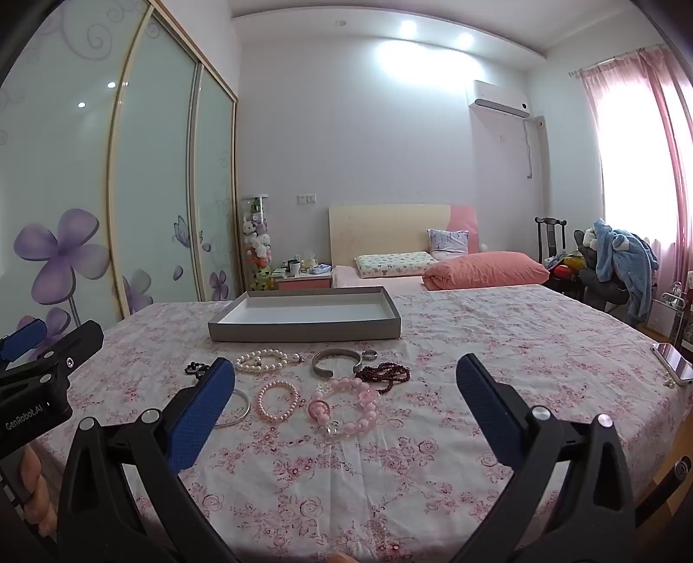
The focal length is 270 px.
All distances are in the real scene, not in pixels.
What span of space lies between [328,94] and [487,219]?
209.7 cm

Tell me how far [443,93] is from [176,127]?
2.560m

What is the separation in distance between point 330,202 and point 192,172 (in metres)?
1.311

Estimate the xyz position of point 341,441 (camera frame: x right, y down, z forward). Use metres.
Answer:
(-0.005, 0.147, 0.214)

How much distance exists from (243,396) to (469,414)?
253mm

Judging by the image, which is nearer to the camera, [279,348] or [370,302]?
[279,348]

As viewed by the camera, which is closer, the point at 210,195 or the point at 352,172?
the point at 210,195

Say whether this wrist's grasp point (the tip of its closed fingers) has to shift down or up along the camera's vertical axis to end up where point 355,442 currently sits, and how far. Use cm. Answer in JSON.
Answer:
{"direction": "down", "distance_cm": 11.0}

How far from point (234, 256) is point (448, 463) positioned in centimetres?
246.0

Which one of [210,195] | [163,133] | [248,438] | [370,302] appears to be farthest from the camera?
[210,195]

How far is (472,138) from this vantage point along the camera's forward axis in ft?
7.686

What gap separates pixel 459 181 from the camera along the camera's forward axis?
8.021 ft

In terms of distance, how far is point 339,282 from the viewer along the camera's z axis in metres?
1.987

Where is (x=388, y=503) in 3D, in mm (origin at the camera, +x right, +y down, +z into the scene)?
(31, 162, 143)

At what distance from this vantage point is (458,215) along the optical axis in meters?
2.447

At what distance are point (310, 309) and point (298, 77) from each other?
265.9 centimetres

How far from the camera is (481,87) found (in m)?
2.050

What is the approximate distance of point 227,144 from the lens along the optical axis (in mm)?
2044

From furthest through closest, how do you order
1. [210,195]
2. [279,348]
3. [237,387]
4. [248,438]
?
1. [210,195]
2. [279,348]
3. [237,387]
4. [248,438]

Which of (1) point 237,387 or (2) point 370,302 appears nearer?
(1) point 237,387

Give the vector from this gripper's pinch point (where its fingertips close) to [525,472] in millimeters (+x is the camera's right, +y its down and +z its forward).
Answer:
(40, 8, -90)

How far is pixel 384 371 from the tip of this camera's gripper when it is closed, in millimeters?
221

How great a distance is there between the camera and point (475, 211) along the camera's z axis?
2.523 m

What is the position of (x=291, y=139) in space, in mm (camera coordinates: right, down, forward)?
(-525, -1362, 2266)

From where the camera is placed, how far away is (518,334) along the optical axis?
0.380 meters

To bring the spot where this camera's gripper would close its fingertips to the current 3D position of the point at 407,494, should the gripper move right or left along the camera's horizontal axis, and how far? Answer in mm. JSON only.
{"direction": "right", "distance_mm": 45}

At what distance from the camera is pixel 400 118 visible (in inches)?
89.50
